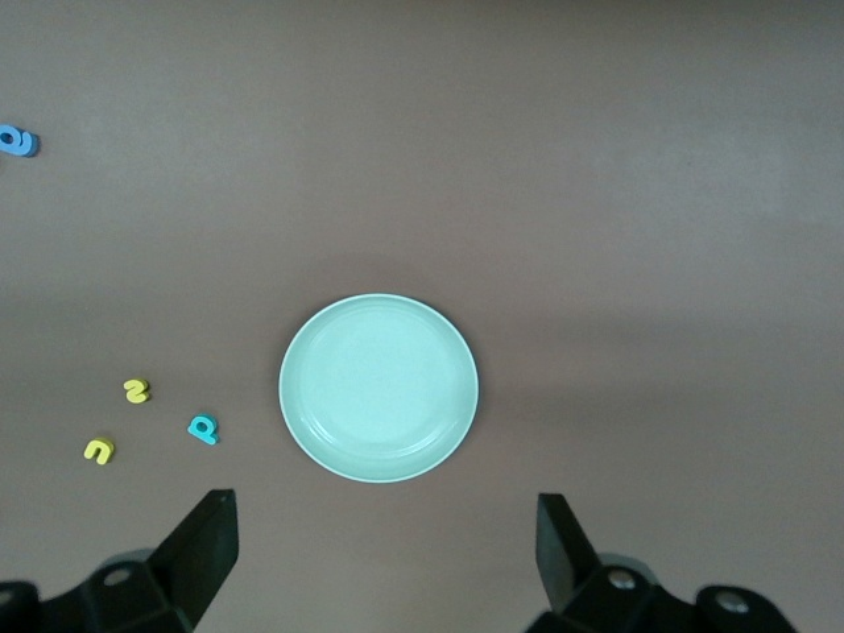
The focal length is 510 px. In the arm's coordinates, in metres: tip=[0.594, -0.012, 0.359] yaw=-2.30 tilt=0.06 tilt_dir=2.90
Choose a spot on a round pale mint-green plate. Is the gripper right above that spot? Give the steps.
Round pale mint-green plate: pixel (379, 375)
Going straight down, the gripper lands at: (400, 318)
Offset right in the image ≈ -0.024 m
Offset up in the image ≈ -0.060 m
Image right, in the arm's axes = (cos(yaw), sin(yaw)) = (cos(-2.30), sin(-2.30)) = (-0.666, -0.746)
Image up, in the arm's axes = (-sin(yaw), cos(yaw)) = (0.746, -0.666)
Move = offset right · image right + offset up · image up = -0.024 · (-0.666, -0.746) + (-0.060) · (0.746, -0.666) = (-0.029, 0.058) m
New position = tip + move = (0.594, -0.012) + (-0.029, 0.058) = (0.565, 0.046) m
Length of the move = √((-0.029)² + 0.058²) = 0.065 m
Lined up (within 0.02 m)? 0.065 ≥ 0.02, so no
